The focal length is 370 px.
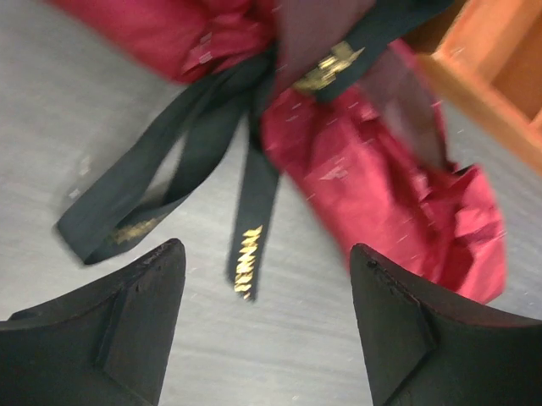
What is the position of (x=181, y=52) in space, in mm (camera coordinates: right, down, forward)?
(-37, -62, 152)

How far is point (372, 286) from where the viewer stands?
115 mm

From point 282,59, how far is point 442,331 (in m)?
0.087

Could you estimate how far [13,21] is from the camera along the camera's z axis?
0.164 meters

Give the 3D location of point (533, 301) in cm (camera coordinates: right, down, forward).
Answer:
(27.9, 10.5, 38.3)

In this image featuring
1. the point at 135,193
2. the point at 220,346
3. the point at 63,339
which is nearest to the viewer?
the point at 63,339

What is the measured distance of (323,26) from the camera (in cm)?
11.5

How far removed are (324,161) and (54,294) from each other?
7.30 inches

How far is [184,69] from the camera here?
16.4 cm

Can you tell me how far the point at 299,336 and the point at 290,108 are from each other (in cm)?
20.2

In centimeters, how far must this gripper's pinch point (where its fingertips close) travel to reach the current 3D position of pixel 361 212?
6.0

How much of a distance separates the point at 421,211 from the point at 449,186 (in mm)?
20

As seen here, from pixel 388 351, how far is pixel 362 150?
92mm

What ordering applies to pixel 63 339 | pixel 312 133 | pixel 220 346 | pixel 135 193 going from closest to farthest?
1. pixel 63 339
2. pixel 312 133
3. pixel 135 193
4. pixel 220 346

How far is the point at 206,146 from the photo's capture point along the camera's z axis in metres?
0.201

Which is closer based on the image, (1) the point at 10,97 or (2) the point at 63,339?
(2) the point at 63,339

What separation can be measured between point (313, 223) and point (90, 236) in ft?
0.467

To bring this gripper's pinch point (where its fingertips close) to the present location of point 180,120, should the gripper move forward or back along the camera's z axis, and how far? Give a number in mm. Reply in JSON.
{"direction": "forward", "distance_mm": 31}

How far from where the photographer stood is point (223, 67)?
6.56 inches

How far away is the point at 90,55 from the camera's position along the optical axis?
17.8cm

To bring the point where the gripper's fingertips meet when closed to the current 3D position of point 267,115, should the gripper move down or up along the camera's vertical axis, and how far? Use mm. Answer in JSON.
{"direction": "up", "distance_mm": 61}

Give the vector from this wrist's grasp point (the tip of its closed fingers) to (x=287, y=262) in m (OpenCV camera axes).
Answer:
(0.014, 0.025, 0.117)

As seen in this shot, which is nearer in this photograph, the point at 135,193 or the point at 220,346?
the point at 135,193

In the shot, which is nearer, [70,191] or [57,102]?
[57,102]

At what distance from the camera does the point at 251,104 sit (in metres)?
0.180

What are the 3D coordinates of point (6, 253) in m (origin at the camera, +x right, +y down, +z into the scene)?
(-0.151, 0.029, 0.206)

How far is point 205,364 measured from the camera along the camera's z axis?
0.938ft
